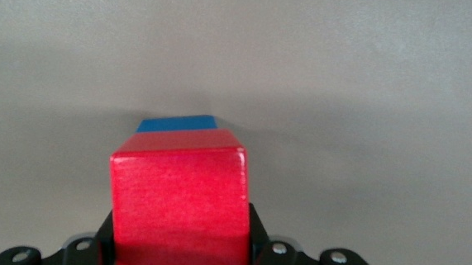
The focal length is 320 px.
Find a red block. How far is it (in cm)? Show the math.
Position in the image: (180, 215)
Edge pixels: (113, 208), (247, 201)
Size in pixels = √((247 − 113)² + (208 − 201)²) = 134 px
True size ≈ 4.9 cm
Depth = focal length × true size ÷ size in pixels = 320 × 4.9 ÷ 134 = 11.7 cm
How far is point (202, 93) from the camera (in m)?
0.217
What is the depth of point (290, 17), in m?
0.212
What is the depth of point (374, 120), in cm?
23.0
